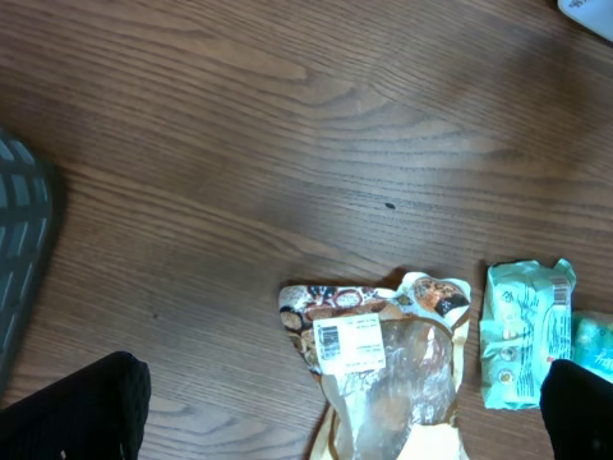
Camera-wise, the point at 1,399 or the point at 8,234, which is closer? the point at 8,234
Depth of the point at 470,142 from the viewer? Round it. approximately 32 centimeters
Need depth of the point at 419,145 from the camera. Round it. approximately 32 centimeters
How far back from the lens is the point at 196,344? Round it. approximately 34 centimeters
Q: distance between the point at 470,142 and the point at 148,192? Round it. approximately 26 centimeters
